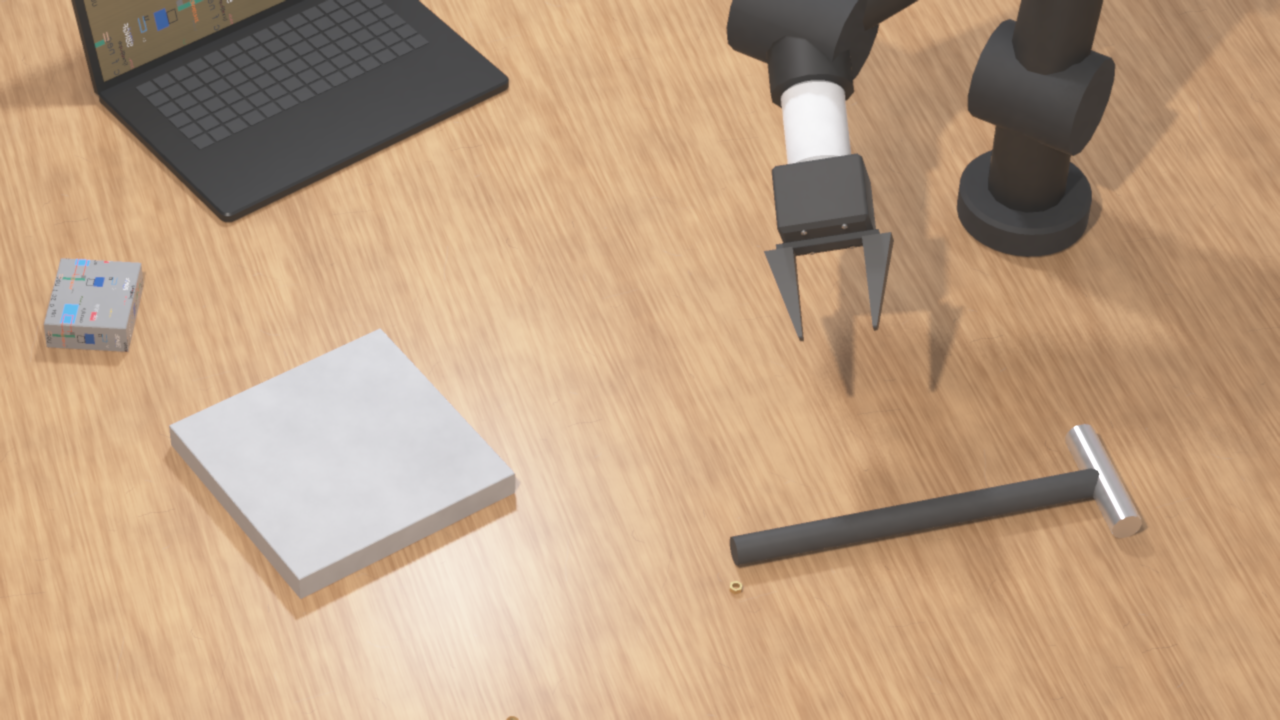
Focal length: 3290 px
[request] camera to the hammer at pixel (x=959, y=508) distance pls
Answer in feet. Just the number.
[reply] 9.0
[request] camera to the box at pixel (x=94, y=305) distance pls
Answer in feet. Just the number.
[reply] 9.5
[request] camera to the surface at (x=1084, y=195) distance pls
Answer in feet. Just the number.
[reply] 9.9
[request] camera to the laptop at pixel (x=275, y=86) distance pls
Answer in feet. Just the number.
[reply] 10.3
